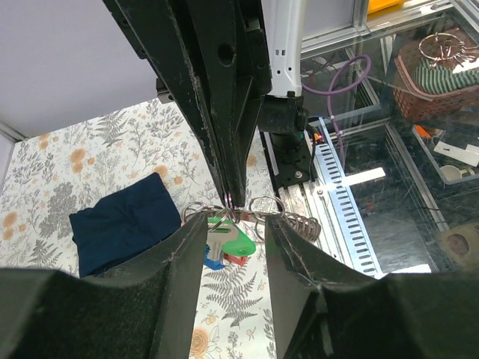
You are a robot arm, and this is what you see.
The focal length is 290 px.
Say how far the tool tip is from the green-tagged key at x=235, y=246. No need to be exact. Spell it out.
Forty-five millimetres

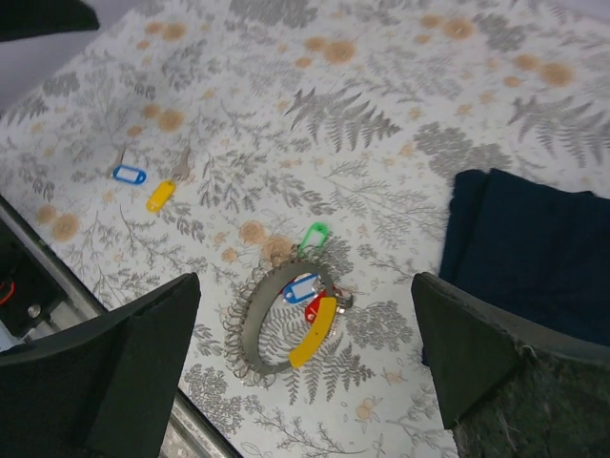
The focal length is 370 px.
Say how far the tool tip is from the navy cloth at x=528, y=243. No need to be exact. Spell it out.
Three hundred fifteen millimetres

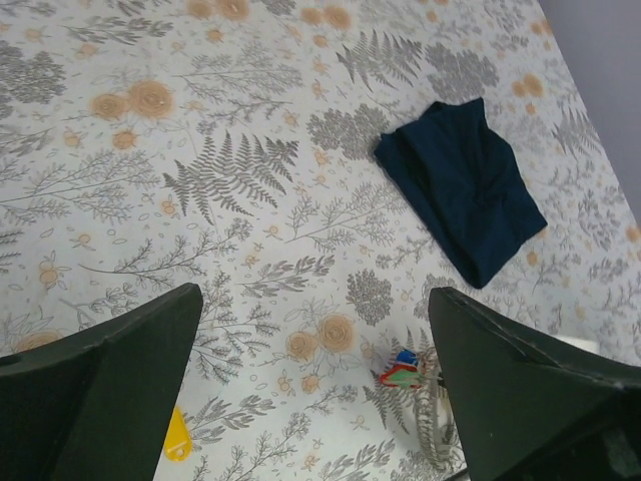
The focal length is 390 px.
Say how far the tool tip is from the navy cloth at x=451, y=165. No need to be exact. Spell it out.
Four hundred one millimetres

